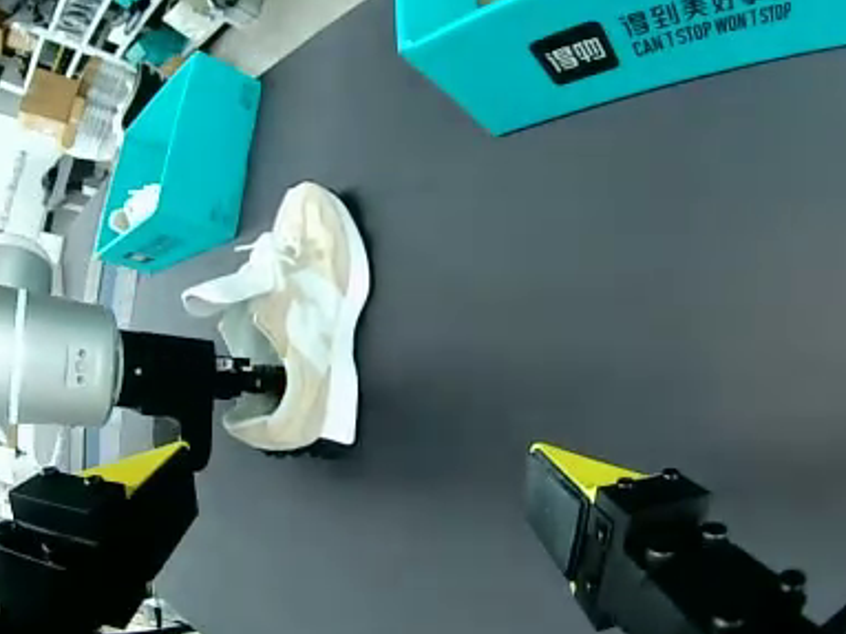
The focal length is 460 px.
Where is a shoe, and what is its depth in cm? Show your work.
Position in the image: (290, 308)
Edge pixels: (261, 237), (328, 438)
Size in pixels = sqrt((328 - 261)^2 + (438 - 237)^2) = 212 px
Physical size ≈ 21.0 cm
Depth = focal length * physical size / size in pixels = 460 * 21.0 / 212 = 45.6 cm
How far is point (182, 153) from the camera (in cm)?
63.1
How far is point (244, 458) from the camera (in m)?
0.568
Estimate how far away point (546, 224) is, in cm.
35.0
